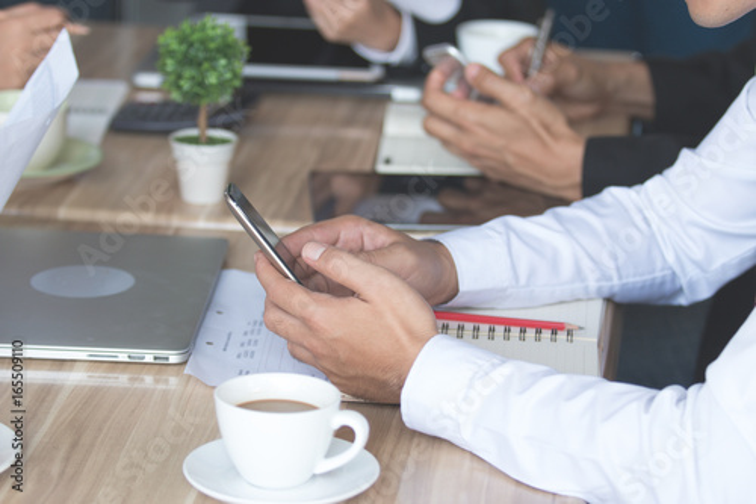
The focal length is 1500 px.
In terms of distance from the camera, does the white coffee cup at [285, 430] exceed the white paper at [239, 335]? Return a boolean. False
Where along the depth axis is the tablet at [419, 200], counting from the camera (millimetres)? 1544 millimetres.
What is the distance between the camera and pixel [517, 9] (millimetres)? 2297 millimetres.
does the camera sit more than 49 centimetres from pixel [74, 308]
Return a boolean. True
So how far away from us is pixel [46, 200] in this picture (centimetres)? 149.6 centimetres.
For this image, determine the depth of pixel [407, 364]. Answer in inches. 44.2 inches.
